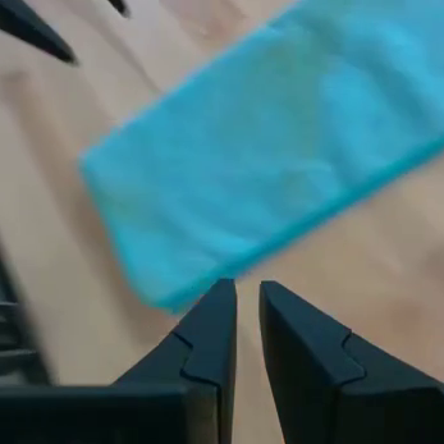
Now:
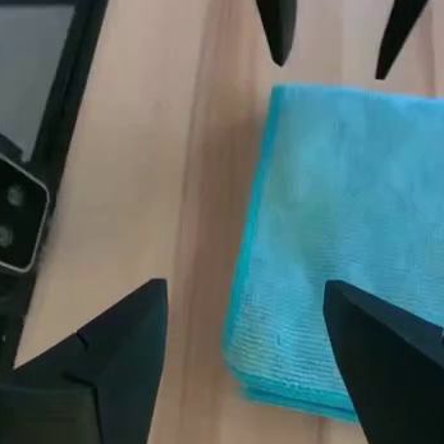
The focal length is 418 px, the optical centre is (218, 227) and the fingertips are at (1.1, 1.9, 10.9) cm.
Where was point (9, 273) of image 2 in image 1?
[25, 358]
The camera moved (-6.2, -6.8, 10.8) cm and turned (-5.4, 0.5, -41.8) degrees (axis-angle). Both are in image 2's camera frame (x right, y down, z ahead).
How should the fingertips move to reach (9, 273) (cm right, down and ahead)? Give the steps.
In image 1: (25, 358)
Lens distortion: small
Corrected for the turn = (25, 358) rotated by (5.4, -0.5, 41.8) degrees = (-2, 159)
Parallax in y = 159 − 273 = -114 px
Pixels from centre = 159 − 227 = -68 px
Depth = (focal length × move down − pixels from centre × move ahead) ÷ parallax = (418 × (-6.8) − (-68) × 10.8) ÷ (-114) = (-2842.4 − (-734.4)) ÷ (-114) = -2108 ÷ (-114) = 18.5 cm
Right of the camera = (x − centre x) × depth ÷ focal length = (9 − 218) × 18.5 ÷ 418 = -9.2 cm
Down from the camera = (y − centre y) × depth ÷ focal length = (273 − 227) × 18.5 ÷ 418 = 2.0 cm
From the fingertips = (right, down, depth) − fingertips = (-9.2, 2.0, 18.5) − (1.1, 1.9, 10.9) = (-10.3, 0.1, 7.6) cm
Would closing now pinch that exact spot? no
